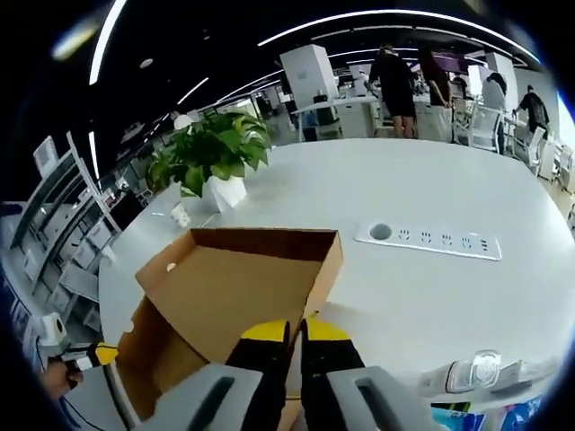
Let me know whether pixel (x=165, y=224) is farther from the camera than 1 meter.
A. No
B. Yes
A. No
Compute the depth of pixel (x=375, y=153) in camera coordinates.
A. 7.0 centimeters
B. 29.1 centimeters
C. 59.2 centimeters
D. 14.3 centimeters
C. 59.2 centimeters
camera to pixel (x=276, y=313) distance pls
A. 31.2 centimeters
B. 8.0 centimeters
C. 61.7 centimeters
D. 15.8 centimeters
D. 15.8 centimeters
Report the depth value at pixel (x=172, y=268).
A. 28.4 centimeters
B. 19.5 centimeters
A. 28.4 centimeters
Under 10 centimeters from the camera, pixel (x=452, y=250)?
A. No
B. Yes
A. No
